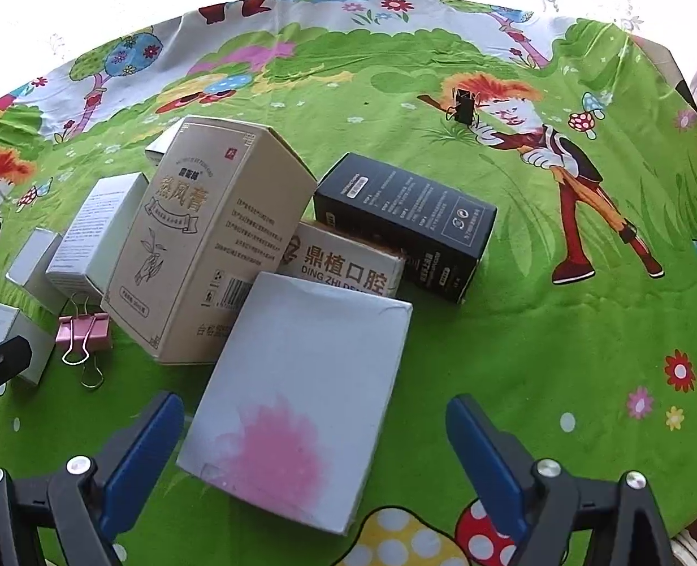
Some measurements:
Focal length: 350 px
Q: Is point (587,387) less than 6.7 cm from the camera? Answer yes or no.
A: no
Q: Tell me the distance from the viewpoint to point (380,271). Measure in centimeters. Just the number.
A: 15
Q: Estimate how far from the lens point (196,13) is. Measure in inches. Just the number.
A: 14
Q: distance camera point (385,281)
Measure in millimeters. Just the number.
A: 151
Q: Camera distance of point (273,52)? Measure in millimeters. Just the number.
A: 351
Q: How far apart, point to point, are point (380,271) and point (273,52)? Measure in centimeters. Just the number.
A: 36
